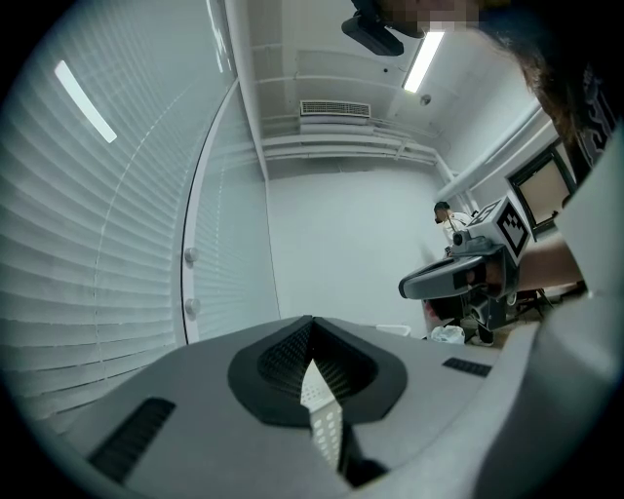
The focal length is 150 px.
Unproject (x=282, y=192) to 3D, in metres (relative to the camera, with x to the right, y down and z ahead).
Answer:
(-0.375, -0.692, 1.780)

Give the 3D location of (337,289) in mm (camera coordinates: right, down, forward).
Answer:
(253, 421, 1391)

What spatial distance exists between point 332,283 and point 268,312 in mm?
712

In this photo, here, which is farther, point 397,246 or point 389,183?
point 389,183

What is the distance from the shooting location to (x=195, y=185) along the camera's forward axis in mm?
289

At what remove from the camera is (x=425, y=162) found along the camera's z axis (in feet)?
6.808

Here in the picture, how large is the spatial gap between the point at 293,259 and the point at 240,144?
1061mm

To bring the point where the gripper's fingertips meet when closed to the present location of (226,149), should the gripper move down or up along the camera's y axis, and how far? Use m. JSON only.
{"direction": "up", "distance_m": 0.492}

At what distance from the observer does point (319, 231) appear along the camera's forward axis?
1.595 m

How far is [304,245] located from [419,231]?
1.598 meters

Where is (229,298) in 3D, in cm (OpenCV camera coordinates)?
(-27.5, 17.4, 44.1)

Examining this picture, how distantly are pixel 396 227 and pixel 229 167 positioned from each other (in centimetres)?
187.3

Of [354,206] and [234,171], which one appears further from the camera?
[354,206]

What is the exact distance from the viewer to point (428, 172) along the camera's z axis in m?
2.363

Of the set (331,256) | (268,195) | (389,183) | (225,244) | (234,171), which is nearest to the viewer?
(225,244)

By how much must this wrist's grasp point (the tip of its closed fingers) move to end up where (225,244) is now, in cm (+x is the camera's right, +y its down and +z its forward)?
(-31.6, -6.4, 37.2)

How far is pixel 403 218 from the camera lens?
180.6 centimetres

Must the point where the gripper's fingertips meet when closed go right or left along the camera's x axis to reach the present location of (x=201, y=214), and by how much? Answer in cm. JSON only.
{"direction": "left", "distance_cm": 31.0}

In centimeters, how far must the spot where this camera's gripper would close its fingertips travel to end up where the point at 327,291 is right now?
132.5

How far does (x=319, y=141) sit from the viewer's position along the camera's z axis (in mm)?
1679

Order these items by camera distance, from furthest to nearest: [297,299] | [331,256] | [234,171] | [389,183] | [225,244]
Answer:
[389,183] → [331,256] → [297,299] → [234,171] → [225,244]

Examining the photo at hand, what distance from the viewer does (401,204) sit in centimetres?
190.2

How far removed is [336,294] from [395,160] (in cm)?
268.4

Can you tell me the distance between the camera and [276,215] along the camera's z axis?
161.9cm

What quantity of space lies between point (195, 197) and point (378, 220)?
1845 millimetres

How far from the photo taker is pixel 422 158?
2.000 m
